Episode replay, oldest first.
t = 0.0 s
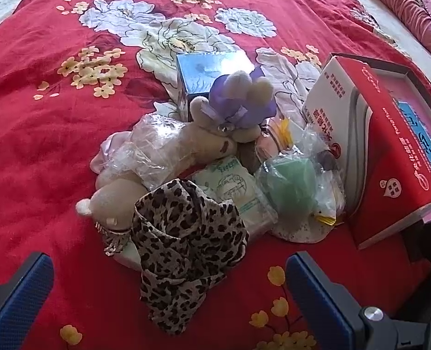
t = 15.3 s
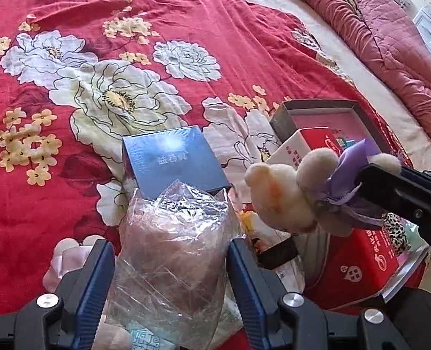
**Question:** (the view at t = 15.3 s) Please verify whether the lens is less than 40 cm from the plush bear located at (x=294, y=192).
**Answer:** yes

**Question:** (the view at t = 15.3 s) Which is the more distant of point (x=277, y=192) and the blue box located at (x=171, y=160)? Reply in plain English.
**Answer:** Ranking point (x=277, y=192) and the blue box located at (x=171, y=160) by depth, the farther comes out as the blue box located at (x=171, y=160).

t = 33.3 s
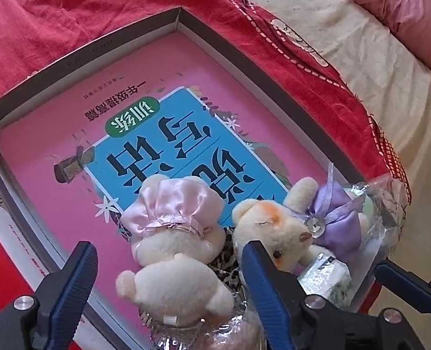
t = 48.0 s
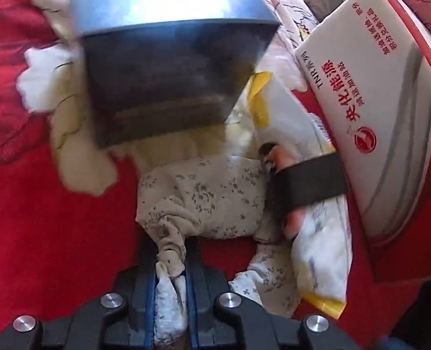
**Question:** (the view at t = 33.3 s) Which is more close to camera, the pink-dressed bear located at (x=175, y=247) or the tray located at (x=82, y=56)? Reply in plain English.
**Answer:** Between the pink-dressed bear located at (x=175, y=247) and the tray located at (x=82, y=56), the one that comes first in depth is the pink-dressed bear.

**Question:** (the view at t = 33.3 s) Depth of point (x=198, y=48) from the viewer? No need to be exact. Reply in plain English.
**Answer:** Point (x=198, y=48) is at a depth of 27 cm.

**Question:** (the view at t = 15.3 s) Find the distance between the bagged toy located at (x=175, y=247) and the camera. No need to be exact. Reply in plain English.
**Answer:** The bagged toy located at (x=175, y=247) lies at roughly 11 cm from the camera.

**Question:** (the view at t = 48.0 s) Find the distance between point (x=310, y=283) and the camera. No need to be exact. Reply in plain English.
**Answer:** The distance from the camera to point (x=310, y=283) comes out to 10 cm.

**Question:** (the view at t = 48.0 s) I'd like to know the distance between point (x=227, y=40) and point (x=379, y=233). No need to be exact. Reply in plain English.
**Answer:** The vector from point (x=227, y=40) to point (x=379, y=233) has a length of 15 cm.

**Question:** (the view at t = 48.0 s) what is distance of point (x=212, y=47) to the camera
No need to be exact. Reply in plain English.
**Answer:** Point (x=212, y=47) is at a depth of 10 cm.

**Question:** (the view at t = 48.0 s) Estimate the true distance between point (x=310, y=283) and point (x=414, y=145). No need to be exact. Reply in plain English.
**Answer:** Measured point to point, point (x=310, y=283) and point (x=414, y=145) are 10 cm apart.

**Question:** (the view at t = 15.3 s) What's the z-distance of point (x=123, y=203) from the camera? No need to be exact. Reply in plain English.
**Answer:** Point (x=123, y=203) sits 27 cm from the camera.

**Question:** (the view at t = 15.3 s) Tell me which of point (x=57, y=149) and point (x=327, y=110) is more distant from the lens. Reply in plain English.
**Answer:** Seen from the camera, of point (x=57, y=149) and point (x=327, y=110) the further one is point (x=327, y=110).

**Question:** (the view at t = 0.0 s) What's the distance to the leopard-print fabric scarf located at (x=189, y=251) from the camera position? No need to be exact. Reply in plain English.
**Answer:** Relative to the camera, the leopard-print fabric scarf located at (x=189, y=251) sits at a depth of 17 cm.

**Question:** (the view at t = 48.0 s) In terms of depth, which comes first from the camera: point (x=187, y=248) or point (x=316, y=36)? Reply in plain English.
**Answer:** Of point (x=187, y=248) and point (x=316, y=36), the lower depth value goes to point (x=187, y=248).

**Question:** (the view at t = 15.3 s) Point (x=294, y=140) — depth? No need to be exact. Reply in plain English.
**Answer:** The photo places point (x=294, y=140) at a depth of 28 cm.

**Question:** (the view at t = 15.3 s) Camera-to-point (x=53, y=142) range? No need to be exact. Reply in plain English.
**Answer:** The z-distance from the camera to point (x=53, y=142) is 26 cm.

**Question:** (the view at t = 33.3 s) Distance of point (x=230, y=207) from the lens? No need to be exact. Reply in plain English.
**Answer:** The estimated depth of point (x=230, y=207) from the camera is 22 cm.

